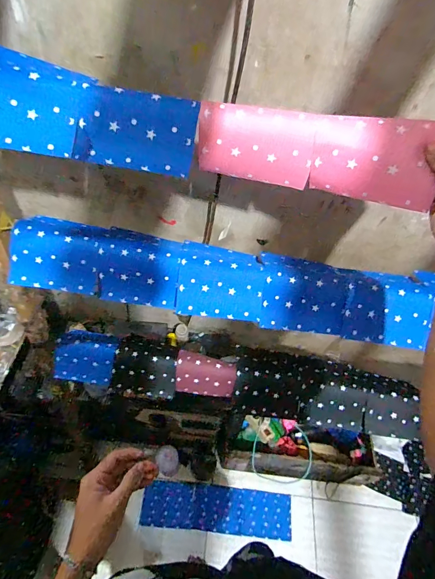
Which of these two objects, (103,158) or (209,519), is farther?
(209,519)

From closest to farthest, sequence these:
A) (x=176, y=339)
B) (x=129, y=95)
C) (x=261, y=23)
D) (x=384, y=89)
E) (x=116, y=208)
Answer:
(x=129, y=95) < (x=261, y=23) < (x=384, y=89) < (x=116, y=208) < (x=176, y=339)

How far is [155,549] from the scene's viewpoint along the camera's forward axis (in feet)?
4.419

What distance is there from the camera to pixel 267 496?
1427 mm

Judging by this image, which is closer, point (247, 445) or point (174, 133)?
point (174, 133)

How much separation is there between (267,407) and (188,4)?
773 millimetres

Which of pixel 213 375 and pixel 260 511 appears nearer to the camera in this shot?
pixel 213 375

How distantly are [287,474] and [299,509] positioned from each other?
0.138 meters

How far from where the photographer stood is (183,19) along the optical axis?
475mm

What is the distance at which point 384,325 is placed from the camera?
616 millimetres

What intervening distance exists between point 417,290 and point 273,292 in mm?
255

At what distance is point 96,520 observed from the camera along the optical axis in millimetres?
424

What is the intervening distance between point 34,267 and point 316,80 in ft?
1.853

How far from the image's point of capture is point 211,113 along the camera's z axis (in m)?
0.422

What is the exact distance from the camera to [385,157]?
413 mm

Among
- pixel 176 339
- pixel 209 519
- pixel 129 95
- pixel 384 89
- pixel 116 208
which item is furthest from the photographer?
pixel 209 519

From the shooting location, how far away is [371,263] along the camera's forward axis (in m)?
0.856

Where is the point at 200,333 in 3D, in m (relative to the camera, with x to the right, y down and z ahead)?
(-0.061, 0.152, 1.203)

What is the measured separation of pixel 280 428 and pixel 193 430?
0.374 meters

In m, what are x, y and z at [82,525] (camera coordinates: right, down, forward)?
(-0.164, 0.286, 0.423)

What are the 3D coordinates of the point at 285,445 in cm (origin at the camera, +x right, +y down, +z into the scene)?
(28.7, 66.3, 148.8)

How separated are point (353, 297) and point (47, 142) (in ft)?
1.738

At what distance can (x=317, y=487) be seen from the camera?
4.651 feet
